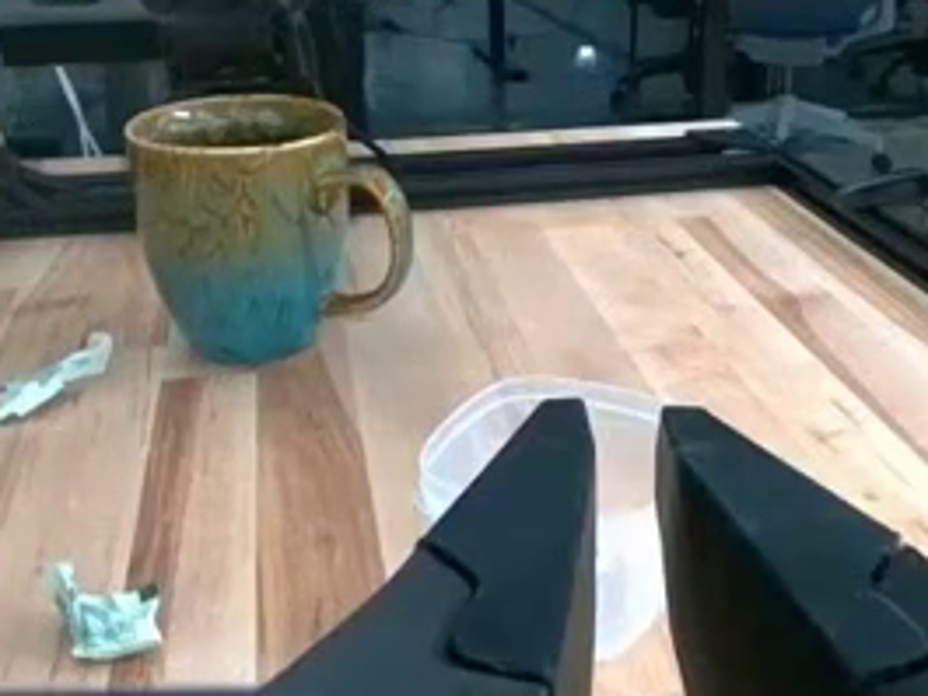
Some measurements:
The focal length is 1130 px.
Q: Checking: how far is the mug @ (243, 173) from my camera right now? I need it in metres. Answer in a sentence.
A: The mug @ (243, 173) appears at a camera distance of 0.490 m.
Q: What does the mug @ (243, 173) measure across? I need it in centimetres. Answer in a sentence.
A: From the image, the width of the mug @ (243, 173) is estimated at 12.0 cm.
